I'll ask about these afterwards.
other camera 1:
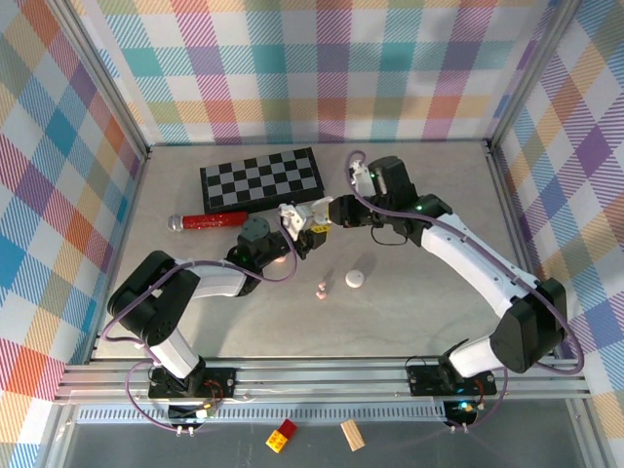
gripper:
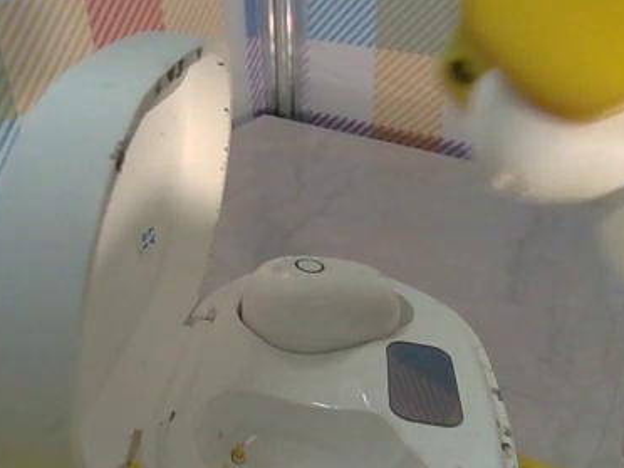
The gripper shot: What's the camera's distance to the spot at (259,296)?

about 8.2 cm

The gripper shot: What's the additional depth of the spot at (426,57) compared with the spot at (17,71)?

about 18.1 cm

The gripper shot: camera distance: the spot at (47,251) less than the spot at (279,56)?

yes

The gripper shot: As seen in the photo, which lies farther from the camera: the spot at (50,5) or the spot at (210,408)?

the spot at (50,5)

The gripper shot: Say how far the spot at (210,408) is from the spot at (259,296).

about 1.8 cm

